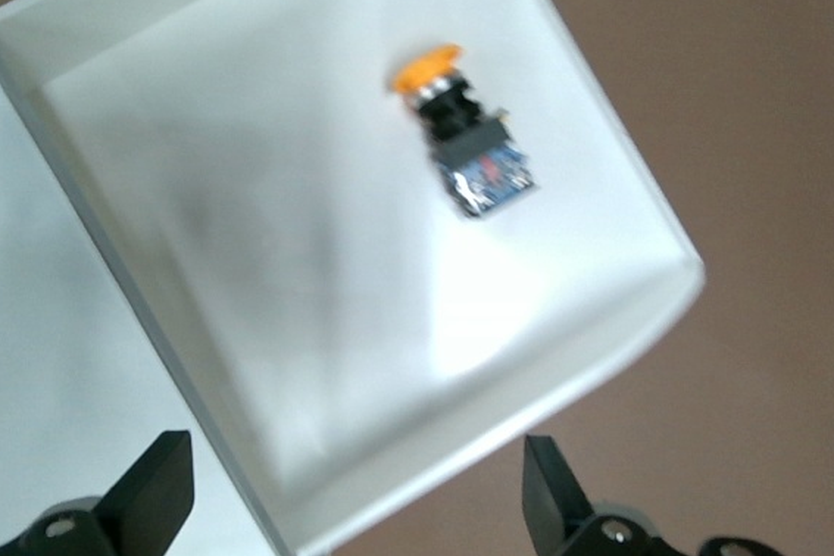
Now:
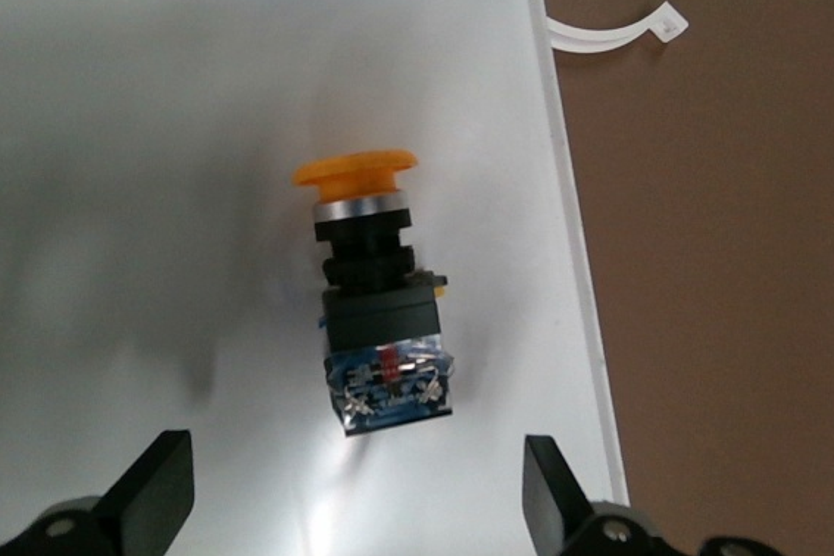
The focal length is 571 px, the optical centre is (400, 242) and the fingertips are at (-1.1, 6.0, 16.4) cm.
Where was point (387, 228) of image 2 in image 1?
[459, 93]
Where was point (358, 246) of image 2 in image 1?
[444, 108]
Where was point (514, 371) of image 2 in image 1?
[568, 153]
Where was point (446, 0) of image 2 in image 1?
out of view
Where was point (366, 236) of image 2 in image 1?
[447, 102]
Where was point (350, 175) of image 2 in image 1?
[426, 73]
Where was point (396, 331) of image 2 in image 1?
[486, 149]
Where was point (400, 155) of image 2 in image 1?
[450, 50]
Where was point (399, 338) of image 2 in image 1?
[489, 153]
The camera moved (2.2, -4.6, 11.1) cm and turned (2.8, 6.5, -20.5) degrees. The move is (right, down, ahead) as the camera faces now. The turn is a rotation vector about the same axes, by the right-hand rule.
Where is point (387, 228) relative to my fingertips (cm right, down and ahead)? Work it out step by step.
Match in image 1: (459, 93)
Lens distortion: small
Without the rotation = (459, 93) rotated by (-2.8, -6.5, 20.5) degrees = (438, 141)
Shift in y = 141 - 228 = -87 px
Pixels from centre = 141 - 242 = -101 px
Depth = (focal length * move down - pixels from centre * move ahead) / shift = (571 * (-4.6) - (-101) * 11.1) / (-87) = (-2626.6 - (-1121.1)) / (-87) = -1505.5 / (-87) = 17.3 cm
Right of the camera = (x - centre x) * depth / focal length = (387 - 400) * 17.3 / 571 = -0.4 cm
Down from the camera = (y - centre y) * depth / focal length = (228 - 242) * 17.3 / 571 = -0.4 cm
From the fingertips = (right, down, depth) - fingertips = (-0.4, -0.4, 17.3) - (-1.1, 6.0, 16.4) = (0.7, -6.4, 0.9) cm
Between the fingers? no
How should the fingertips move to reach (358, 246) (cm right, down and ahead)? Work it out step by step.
Match in image 1: (444, 108)
Lens distortion: small
Without the rotation = (444, 108) rotated by (-2.8, -6.5, 20.5) degrees = (419, 149)
Shift in y = 149 - 246 = -97 px
Pixels from centre = 149 - 242 = -93 px
Depth = (focal length * move down - pixels from centre * move ahead) / shift = (571 * (-4.6) - (-93) * 11.1) / (-97) = (-2626.6 - (-1032.3)) / (-97) = -1594.3 / (-97) = 16.4 cm
Right of the camera = (x - centre x) * depth / focal length = (358 - 400) * 16.4 / 571 = -1.2 cm
Down from the camera = (y - centre y) * depth / focal length = (246 - 242) * 16.4 / 571 = 0.1 cm
From the fingertips = (right, down, depth) - fingertips = (-1.2, 0.1, 16.4) - (-1.1, 6.0, 16.4) = (-0.1, -5.9, 0.0) cm
Between the fingers? no
